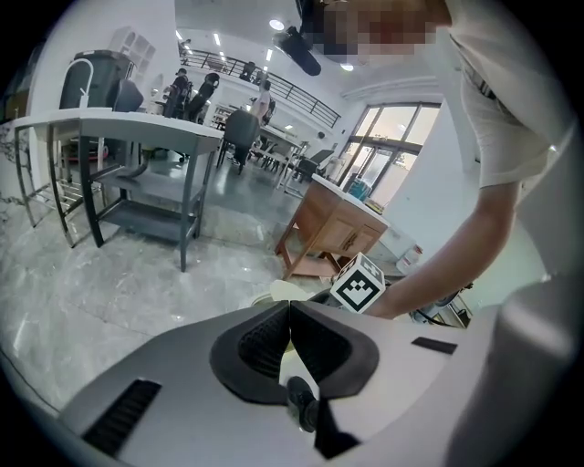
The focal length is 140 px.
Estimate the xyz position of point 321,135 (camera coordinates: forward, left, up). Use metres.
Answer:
(5.088, -1.410, 4.269)

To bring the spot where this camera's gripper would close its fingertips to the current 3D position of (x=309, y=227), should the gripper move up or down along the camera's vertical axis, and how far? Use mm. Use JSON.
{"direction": "up", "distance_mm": 99}

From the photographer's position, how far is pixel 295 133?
16.641 ft

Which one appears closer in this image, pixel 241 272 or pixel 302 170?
pixel 241 272

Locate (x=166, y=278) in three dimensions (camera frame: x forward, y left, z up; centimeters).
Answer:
(61.9, 70.3, -25.4)

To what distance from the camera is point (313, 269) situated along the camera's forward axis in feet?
3.762

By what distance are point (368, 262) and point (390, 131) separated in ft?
18.397

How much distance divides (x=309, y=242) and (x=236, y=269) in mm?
553

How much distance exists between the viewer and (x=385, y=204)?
10.640ft

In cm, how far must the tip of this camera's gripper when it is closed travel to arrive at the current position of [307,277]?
116.5

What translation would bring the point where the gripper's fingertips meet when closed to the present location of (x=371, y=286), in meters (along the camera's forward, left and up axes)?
(0.076, -0.120, -0.027)

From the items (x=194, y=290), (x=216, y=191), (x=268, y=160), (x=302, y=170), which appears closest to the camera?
(x=194, y=290)

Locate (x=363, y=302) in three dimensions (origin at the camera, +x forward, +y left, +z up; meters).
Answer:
(0.188, -0.117, -0.106)

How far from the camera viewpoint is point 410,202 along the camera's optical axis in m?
2.449

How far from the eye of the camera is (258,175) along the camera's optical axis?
227.5 centimetres

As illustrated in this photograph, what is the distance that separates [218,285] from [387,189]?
4408 millimetres

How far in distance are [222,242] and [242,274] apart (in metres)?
0.343

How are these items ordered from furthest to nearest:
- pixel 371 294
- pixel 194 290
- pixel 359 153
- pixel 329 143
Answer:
1. pixel 329 143
2. pixel 359 153
3. pixel 194 290
4. pixel 371 294

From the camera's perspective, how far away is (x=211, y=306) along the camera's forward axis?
0.650m

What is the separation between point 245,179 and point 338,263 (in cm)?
159.4

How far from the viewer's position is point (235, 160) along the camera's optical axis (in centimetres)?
240.4

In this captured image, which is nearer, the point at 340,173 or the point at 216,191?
the point at 216,191

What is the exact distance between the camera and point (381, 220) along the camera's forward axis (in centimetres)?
89.3

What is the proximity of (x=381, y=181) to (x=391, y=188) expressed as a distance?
44.4cm

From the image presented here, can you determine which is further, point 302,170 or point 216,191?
point 302,170

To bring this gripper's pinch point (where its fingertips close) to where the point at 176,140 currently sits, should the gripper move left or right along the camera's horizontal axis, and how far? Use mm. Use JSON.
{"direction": "left", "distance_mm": 407}

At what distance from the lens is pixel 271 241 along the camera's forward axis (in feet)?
4.064
